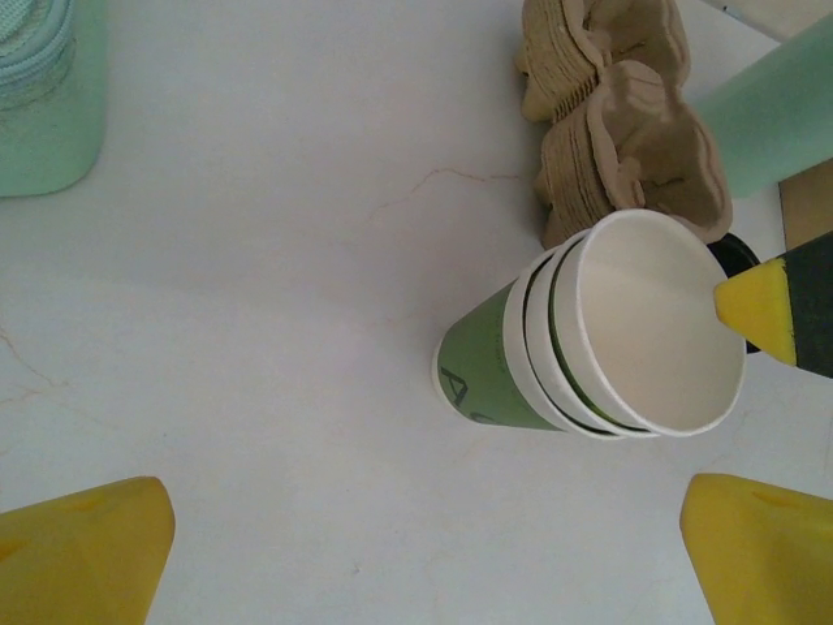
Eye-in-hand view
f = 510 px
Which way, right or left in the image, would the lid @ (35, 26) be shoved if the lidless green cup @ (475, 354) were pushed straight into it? left
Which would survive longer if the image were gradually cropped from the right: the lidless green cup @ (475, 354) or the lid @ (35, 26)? the lid
